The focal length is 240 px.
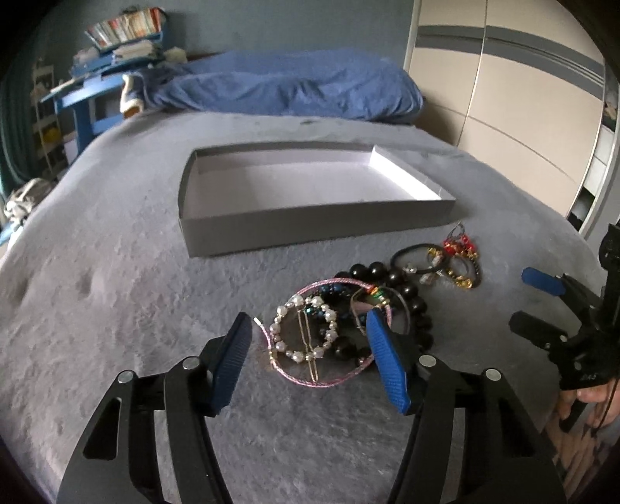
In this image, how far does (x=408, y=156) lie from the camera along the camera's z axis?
0.509m

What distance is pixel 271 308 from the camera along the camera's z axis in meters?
0.151

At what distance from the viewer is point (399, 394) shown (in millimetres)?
62

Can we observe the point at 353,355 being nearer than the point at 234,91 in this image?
Yes

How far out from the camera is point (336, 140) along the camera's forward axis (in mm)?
514

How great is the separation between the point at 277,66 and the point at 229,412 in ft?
4.185

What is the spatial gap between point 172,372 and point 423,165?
1.840 feet

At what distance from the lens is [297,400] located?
106 millimetres

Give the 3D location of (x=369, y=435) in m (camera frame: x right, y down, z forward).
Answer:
(0.030, 0.089, 0.092)

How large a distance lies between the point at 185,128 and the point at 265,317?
2.094ft

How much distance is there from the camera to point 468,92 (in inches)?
40.90

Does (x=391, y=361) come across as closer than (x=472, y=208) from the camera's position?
Yes

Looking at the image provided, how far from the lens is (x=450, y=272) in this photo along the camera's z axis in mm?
195

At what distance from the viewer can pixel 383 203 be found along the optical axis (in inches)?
7.93

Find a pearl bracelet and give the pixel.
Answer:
[304,332]

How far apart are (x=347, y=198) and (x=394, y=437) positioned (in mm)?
247

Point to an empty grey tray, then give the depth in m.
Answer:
(310, 225), 0.190 m

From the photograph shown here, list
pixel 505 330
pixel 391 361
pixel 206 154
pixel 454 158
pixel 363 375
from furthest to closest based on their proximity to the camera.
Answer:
pixel 454 158 > pixel 206 154 > pixel 505 330 > pixel 363 375 > pixel 391 361

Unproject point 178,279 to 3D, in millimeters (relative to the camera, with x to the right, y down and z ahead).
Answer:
(-97, 17, 158)
